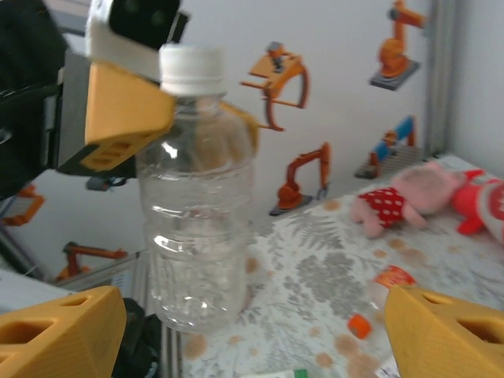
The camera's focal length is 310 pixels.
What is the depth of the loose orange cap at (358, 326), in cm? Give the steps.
Real span ≈ 2.7 cm
Endpoints: (352, 333), (366, 319)
Span in pixels = √((366 - 352)² + (333 - 319)²) = 20 px
Depth = focal length × real span / span in pixels = 310 × 2.7 / 20 = 41.9 cm
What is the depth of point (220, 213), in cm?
15.8
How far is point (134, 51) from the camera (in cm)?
20.0
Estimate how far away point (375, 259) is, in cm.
56.2
